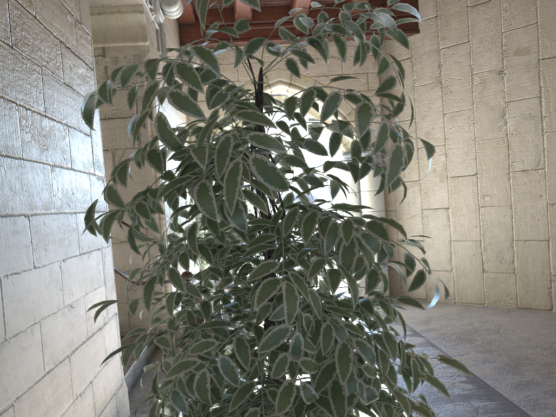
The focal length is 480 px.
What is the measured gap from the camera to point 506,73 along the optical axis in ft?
15.3

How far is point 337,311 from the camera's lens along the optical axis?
0.81 metres

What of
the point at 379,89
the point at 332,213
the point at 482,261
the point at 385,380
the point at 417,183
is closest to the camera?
the point at 385,380

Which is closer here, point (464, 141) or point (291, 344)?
point (291, 344)

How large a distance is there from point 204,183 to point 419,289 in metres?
5.09

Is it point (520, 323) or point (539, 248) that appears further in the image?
point (539, 248)

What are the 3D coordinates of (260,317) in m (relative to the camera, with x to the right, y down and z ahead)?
(-0.03, 0.16, 0.86)

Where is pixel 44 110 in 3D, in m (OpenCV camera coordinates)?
(-0.66, -0.34, 1.35)

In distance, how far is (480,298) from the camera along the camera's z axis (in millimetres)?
5015

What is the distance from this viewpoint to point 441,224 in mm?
5219

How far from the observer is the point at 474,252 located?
16.5 ft

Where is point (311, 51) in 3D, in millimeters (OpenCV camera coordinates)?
(364, -1959, 5247)

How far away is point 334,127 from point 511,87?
435 centimetres

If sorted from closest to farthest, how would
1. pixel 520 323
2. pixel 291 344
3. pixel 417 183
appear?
pixel 291 344
pixel 520 323
pixel 417 183

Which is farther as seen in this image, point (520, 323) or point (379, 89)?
point (520, 323)

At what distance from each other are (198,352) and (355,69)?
16.4 feet

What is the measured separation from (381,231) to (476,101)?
4721 mm

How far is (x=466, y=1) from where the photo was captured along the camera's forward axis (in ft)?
15.9

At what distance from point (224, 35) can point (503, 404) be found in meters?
4.25

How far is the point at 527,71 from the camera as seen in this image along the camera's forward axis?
179 inches

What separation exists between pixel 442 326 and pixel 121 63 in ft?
11.2

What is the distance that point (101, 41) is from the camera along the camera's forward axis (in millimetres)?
3083

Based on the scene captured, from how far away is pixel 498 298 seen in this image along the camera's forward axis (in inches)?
193
